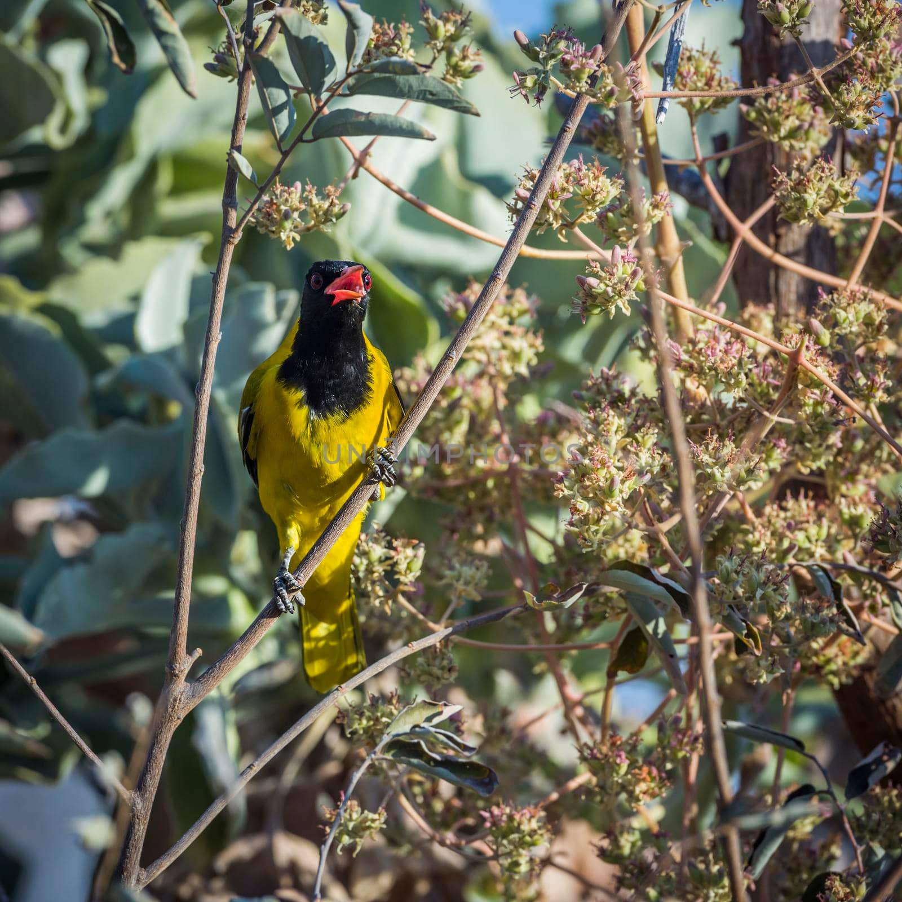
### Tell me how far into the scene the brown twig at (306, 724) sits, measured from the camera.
59.8 cm

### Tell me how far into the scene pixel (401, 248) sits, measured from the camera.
94.7 cm

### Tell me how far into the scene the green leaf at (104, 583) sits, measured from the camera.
83.1 cm

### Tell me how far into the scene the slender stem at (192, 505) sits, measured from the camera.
59.7 cm

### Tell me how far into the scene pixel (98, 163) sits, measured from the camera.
99.7 cm

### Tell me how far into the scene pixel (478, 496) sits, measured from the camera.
75.5 cm

